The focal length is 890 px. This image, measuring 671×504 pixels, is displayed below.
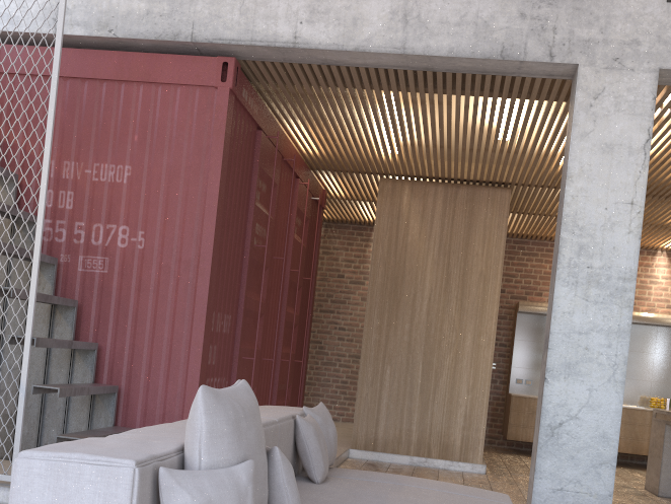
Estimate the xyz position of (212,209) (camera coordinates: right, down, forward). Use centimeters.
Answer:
(-89, -30, 654)

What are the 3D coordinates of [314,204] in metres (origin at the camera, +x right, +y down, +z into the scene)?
(-0.25, -0.56, 10.90)

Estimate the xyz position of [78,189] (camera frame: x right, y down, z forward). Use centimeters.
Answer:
(-191, -46, 671)

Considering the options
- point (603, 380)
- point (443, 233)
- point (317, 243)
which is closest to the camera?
point (603, 380)

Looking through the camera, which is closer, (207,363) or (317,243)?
(207,363)

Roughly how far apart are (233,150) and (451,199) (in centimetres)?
381

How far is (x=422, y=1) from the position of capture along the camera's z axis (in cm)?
643

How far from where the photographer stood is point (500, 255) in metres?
10.0

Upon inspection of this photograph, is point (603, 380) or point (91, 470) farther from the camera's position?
point (603, 380)

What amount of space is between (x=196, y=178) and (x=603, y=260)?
294 centimetres

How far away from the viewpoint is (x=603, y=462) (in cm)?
585

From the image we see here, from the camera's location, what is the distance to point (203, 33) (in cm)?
661

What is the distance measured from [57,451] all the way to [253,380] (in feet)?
19.4

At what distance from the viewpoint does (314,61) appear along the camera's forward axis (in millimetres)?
6753

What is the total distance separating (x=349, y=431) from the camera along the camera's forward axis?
484 inches

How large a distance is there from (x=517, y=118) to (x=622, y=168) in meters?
1.68

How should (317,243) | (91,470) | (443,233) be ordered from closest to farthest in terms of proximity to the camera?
(91,470) < (443,233) < (317,243)

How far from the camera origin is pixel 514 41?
631cm

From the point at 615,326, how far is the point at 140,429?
391 centimetres

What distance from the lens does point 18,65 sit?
6874mm

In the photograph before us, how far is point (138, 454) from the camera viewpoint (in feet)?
7.50

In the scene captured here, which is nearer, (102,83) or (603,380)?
(603,380)

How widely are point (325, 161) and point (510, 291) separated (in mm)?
5018
